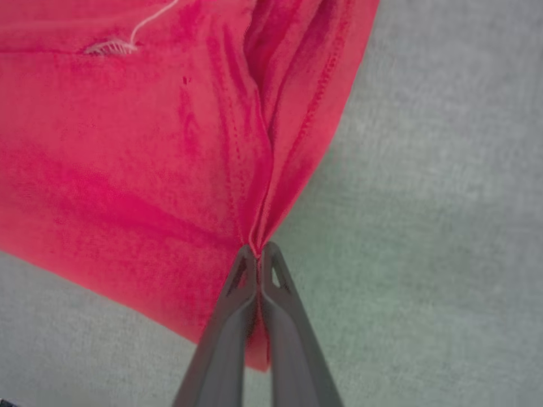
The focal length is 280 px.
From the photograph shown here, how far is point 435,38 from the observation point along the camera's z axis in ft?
0.39

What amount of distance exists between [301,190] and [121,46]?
10.0 centimetres

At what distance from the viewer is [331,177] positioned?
4.86 inches

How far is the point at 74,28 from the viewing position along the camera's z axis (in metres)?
0.11

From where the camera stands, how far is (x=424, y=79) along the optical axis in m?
0.12

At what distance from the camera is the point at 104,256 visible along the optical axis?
0.427ft

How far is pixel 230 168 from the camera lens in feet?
0.38

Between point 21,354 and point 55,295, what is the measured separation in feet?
0.18

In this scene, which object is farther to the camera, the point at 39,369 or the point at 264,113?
the point at 39,369

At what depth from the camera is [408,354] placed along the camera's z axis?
13.1 centimetres

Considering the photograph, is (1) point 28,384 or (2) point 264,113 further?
(1) point 28,384

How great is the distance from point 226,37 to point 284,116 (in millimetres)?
38

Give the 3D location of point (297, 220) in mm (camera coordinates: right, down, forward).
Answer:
(12, 8, 126)

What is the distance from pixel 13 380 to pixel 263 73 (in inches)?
9.13

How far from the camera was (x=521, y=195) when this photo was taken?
4.82 inches

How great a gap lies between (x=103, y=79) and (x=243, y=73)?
0.07 metres

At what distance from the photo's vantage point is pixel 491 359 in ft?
0.42

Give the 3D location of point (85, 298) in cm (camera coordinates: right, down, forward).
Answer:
(-9.9, 5.1, 14.0)

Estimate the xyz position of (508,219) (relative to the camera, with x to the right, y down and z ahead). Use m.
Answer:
(0.102, 0.007, 0.123)

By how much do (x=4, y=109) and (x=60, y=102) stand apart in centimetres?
3.3
